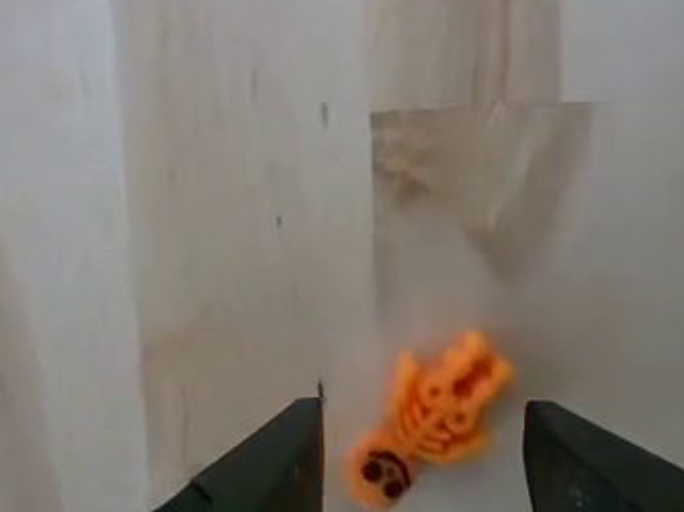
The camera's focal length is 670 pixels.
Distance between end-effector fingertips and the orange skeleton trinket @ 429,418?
0.3 cm
